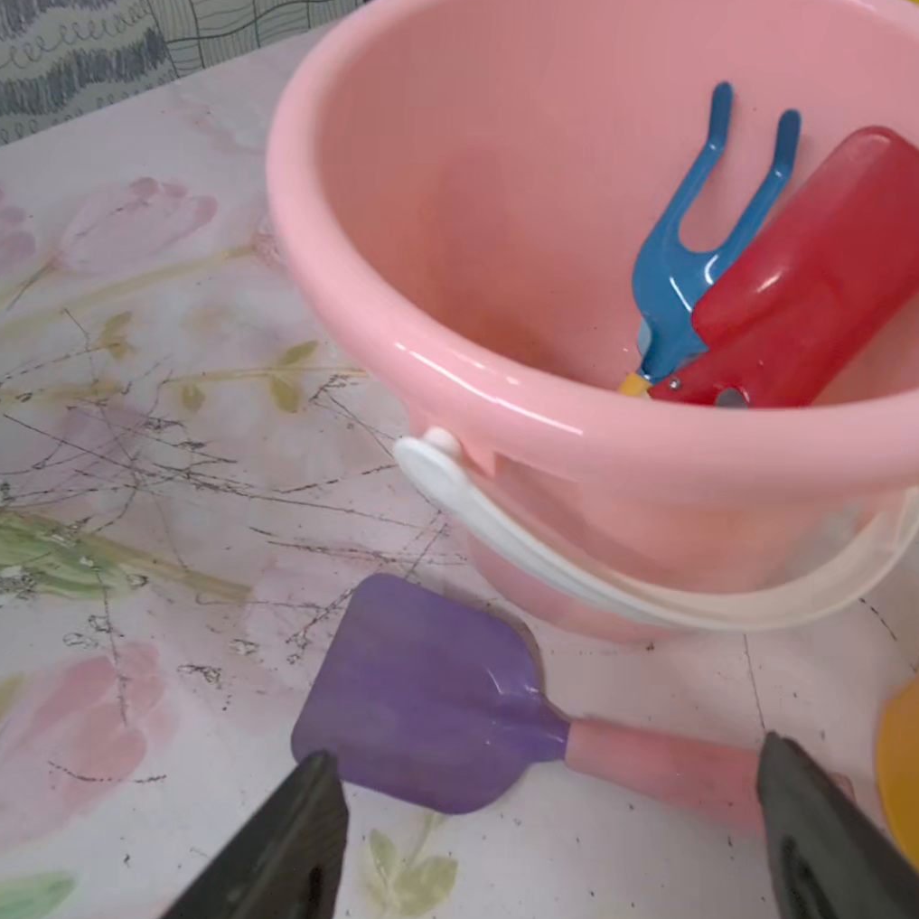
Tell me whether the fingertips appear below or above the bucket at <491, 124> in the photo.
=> The fingertips appear below the bucket at <491, 124> in the photo.
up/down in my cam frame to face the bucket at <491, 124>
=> In the picture, up.
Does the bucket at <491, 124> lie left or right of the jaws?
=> The answer is left.
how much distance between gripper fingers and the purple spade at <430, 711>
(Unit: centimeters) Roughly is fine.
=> The gap is 16 cm.
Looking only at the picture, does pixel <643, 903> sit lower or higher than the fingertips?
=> Pixel <643, 903> is lower in the picture.
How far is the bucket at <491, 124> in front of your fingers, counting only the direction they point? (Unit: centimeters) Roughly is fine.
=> 20 cm.
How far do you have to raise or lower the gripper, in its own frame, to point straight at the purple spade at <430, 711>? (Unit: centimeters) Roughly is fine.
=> You'd move 11 cm down.
